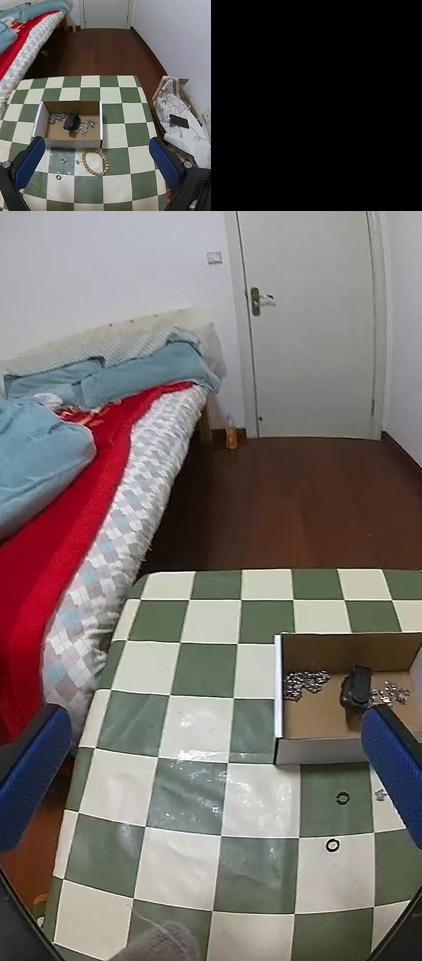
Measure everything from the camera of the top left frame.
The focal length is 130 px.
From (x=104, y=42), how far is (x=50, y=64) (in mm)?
825

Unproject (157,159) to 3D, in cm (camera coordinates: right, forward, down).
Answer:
(4.4, 9.2, 4.5)

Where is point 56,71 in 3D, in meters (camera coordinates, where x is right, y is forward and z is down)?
(-0.510, 1.202, -0.356)

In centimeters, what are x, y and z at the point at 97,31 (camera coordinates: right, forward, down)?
(-12.1, 192.1, -130.7)

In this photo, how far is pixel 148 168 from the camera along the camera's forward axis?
31.2 cm

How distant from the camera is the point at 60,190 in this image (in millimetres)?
258

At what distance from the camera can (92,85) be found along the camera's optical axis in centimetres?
48.7

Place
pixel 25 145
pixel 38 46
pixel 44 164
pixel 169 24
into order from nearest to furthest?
1. pixel 44 164
2. pixel 25 145
3. pixel 38 46
4. pixel 169 24

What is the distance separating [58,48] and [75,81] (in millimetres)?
1304

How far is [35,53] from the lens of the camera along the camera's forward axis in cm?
71.5

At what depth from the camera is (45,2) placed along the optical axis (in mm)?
1252

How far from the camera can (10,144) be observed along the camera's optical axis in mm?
312

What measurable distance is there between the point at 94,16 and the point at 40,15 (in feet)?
3.306

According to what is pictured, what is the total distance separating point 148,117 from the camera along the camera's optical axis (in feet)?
1.351

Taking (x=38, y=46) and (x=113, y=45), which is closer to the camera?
(x=38, y=46)

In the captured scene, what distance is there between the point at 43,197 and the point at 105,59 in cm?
137.7

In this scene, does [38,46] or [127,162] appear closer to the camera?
[127,162]

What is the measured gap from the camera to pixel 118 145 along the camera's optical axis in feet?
1.152

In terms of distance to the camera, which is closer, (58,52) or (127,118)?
(127,118)

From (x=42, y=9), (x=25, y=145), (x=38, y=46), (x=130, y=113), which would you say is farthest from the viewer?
(x=42, y=9)

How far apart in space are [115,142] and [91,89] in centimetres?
22.0

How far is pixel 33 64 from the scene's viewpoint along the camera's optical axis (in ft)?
4.152

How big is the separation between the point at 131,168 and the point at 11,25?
6.944 ft
